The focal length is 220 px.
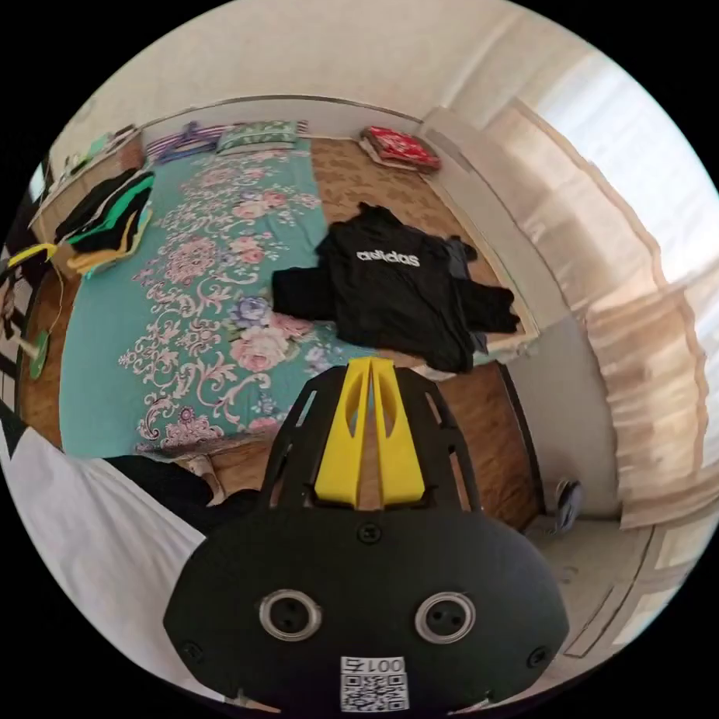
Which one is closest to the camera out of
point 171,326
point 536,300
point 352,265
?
point 171,326

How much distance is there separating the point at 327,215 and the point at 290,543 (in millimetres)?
1155

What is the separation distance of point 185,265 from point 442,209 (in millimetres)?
1552

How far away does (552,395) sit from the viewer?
1.260 meters

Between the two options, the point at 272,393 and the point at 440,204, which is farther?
the point at 440,204

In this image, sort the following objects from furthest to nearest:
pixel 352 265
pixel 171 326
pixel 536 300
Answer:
pixel 536 300 > pixel 352 265 > pixel 171 326

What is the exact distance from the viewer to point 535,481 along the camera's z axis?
1.359 meters

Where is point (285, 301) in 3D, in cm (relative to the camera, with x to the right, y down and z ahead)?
(-23.6, -18.3, 65.5)

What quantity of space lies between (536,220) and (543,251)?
208 mm

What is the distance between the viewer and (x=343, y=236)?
86.0 cm

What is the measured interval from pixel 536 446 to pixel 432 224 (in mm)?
1916

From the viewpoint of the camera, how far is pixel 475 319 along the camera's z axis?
901 mm

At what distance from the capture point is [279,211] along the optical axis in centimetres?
83.5

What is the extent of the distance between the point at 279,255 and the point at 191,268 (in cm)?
34.5

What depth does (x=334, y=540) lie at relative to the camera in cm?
4.2

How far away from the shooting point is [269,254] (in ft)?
2.453

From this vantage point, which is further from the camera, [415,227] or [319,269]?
[415,227]

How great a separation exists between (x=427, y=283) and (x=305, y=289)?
514 millimetres

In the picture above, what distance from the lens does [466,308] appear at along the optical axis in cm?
90.4

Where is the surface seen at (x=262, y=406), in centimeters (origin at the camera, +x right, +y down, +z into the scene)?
(-26.4, 12.5, 54.6)

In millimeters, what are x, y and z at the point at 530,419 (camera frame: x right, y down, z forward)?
(1442, 506, 1445)

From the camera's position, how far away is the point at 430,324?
0.795 m

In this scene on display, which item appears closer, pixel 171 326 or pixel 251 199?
pixel 171 326
